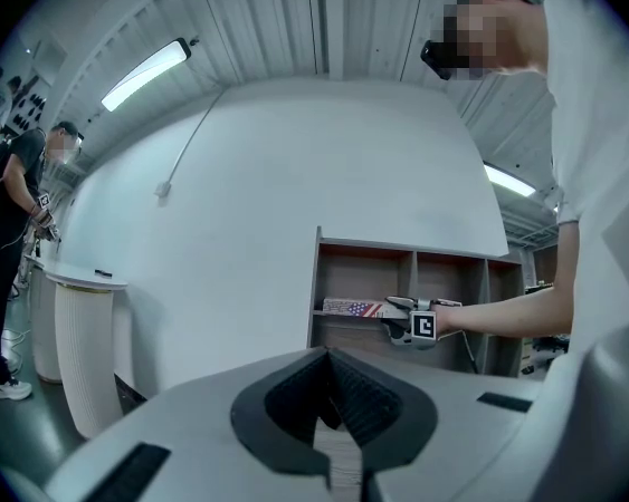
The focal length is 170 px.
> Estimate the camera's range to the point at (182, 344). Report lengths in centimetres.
63.4 cm
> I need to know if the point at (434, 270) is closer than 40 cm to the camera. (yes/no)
no
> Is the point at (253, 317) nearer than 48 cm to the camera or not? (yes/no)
no
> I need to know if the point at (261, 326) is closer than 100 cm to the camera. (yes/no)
yes
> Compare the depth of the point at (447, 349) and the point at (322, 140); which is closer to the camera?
the point at (447, 349)
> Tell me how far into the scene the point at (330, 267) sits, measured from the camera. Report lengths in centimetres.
64.2 cm
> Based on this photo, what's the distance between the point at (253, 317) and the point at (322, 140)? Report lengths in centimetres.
96.8 cm
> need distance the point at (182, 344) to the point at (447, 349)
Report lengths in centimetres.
117.9 cm
